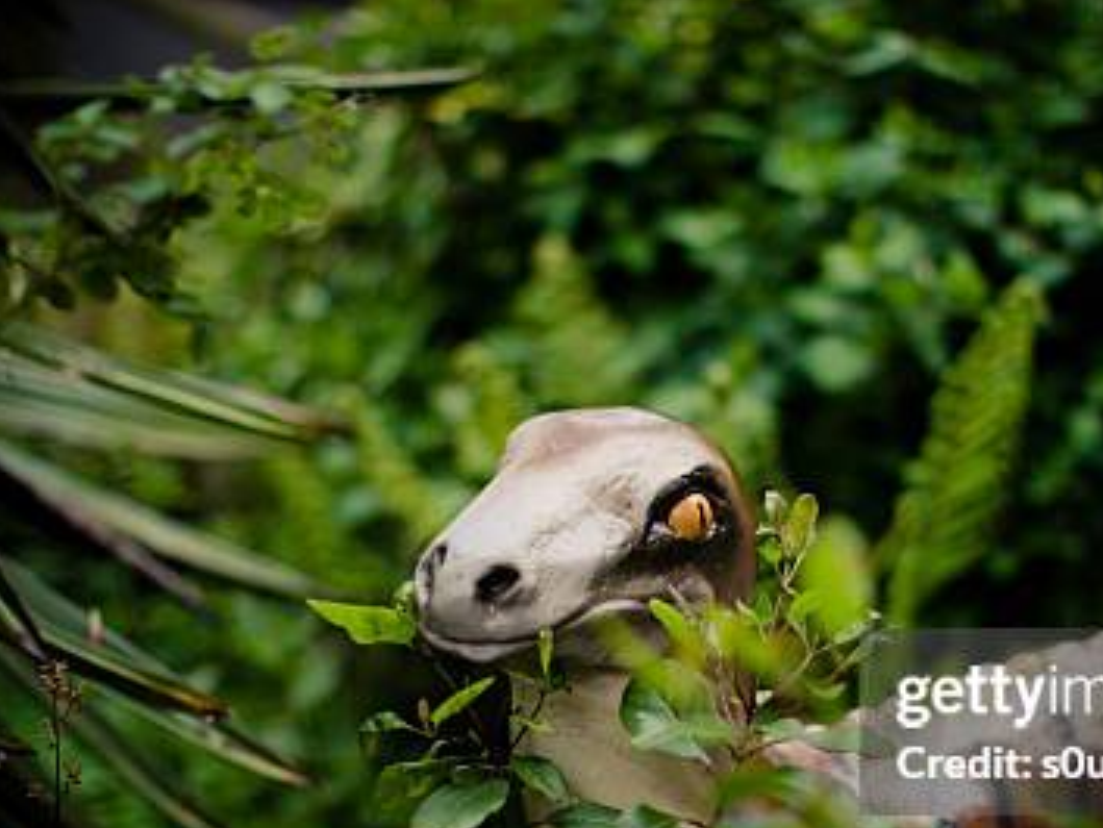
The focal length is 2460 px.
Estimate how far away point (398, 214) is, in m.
2.652
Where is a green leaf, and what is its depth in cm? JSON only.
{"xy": [963, 457], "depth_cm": 207.0}
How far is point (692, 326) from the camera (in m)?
2.381
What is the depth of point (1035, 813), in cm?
138.7
